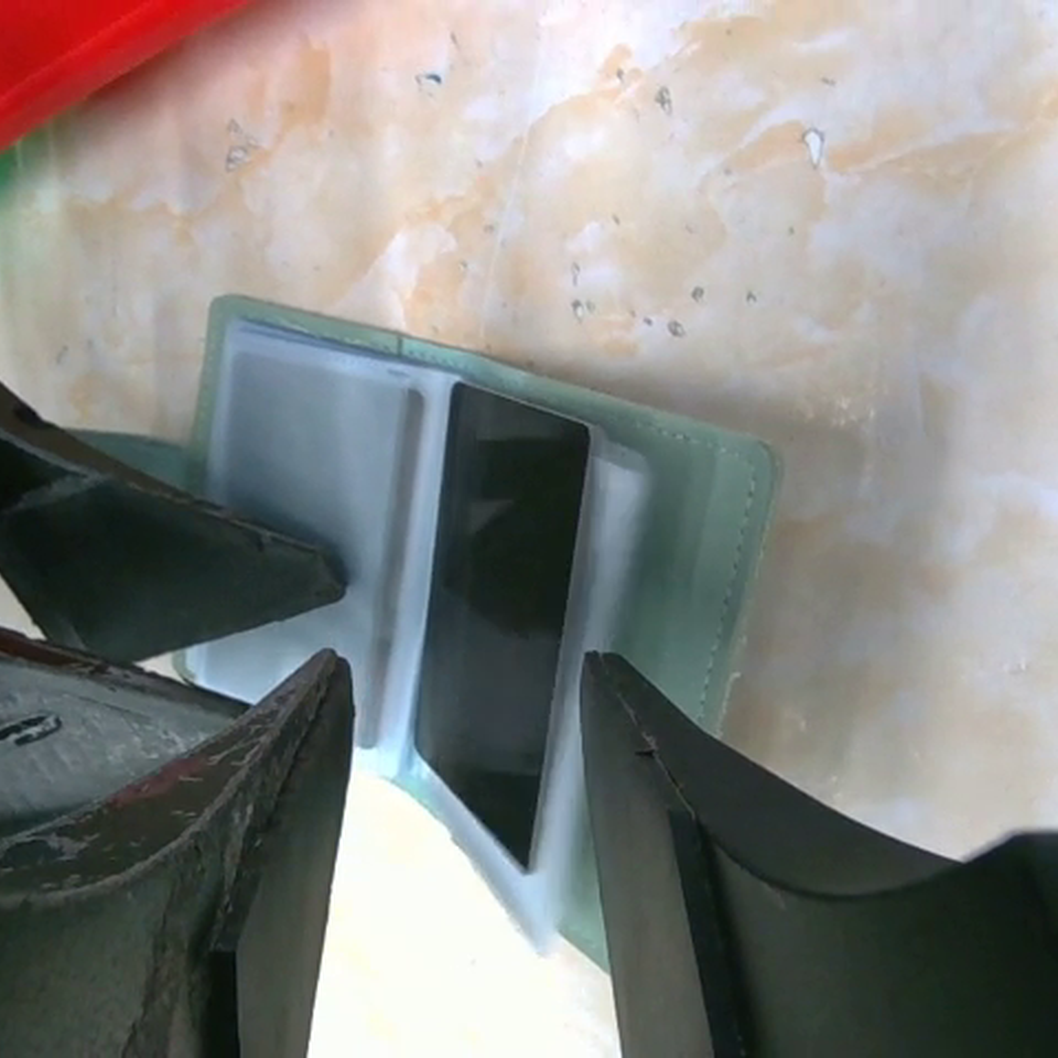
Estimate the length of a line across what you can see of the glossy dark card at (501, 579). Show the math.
True size ≈ 8.7 cm
Opposite edges: (473, 814), (523, 403)
Size in the image = √((523 − 473)² + (814 − 403)²) = 414 px
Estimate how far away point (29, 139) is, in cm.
27.1
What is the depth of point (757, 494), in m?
0.179
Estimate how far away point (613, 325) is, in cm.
18.9
